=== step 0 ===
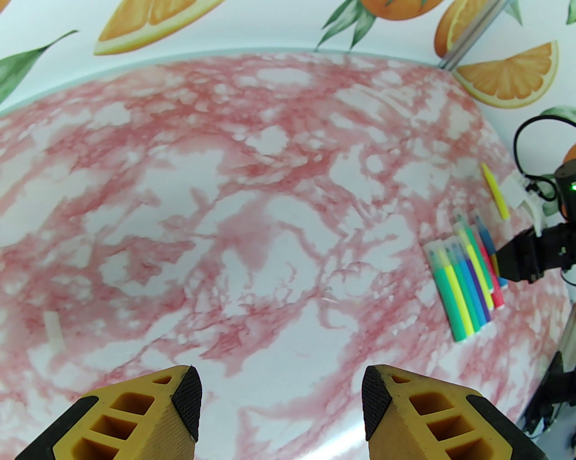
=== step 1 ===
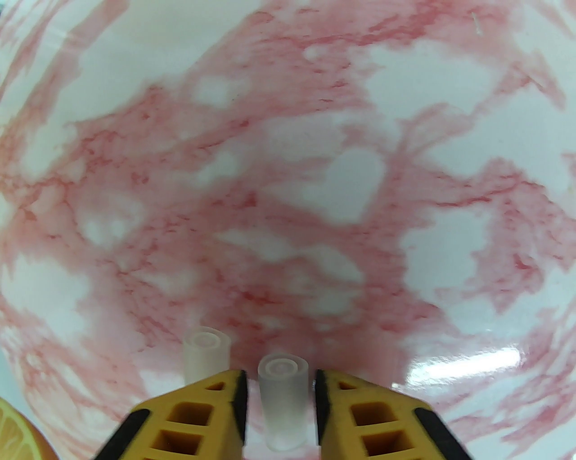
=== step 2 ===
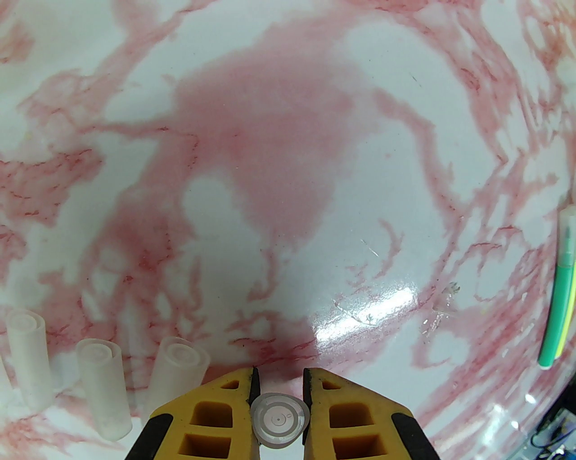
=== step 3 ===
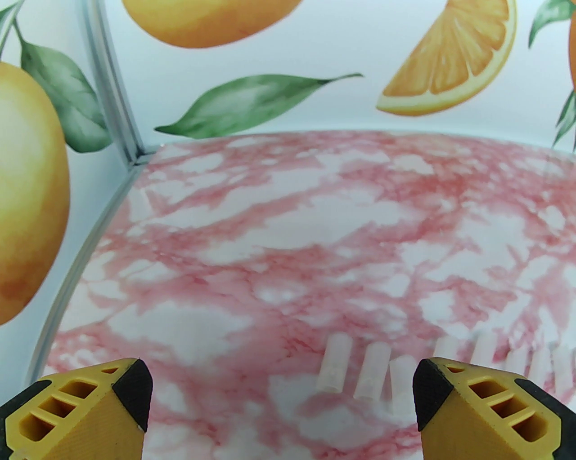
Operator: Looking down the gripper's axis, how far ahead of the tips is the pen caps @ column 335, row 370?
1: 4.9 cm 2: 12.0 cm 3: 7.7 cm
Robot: 1
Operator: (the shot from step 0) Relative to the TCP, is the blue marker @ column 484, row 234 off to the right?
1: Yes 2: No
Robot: 1
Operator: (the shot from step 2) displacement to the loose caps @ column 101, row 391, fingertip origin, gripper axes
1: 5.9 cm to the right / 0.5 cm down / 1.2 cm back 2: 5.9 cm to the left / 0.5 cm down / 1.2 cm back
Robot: 2
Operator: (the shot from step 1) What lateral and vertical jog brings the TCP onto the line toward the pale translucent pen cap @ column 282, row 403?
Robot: 0.6 cm to the right / 0.7 cm down
